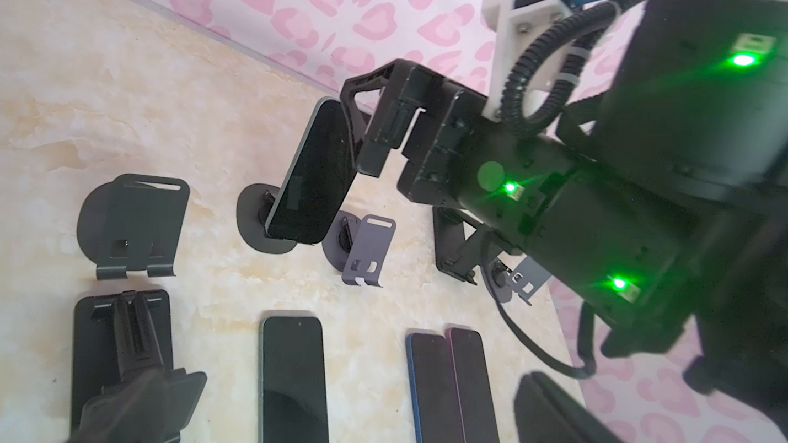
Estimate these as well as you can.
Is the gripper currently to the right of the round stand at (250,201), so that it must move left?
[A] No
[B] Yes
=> B
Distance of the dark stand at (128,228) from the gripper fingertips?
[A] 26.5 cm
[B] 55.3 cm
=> A
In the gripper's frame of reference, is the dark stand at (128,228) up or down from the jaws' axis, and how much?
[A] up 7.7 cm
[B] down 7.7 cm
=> B
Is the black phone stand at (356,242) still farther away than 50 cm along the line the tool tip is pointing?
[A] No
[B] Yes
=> A
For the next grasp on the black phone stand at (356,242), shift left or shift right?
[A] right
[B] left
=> A
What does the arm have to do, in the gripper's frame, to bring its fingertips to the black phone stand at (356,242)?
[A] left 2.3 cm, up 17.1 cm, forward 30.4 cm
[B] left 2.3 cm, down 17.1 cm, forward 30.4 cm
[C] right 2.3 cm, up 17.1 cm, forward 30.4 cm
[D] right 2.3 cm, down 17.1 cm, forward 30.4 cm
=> D
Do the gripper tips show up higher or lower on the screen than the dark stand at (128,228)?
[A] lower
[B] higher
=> A
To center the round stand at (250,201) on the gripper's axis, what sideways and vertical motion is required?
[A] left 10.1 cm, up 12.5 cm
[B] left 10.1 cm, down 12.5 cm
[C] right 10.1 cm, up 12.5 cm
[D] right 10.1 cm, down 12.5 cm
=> B
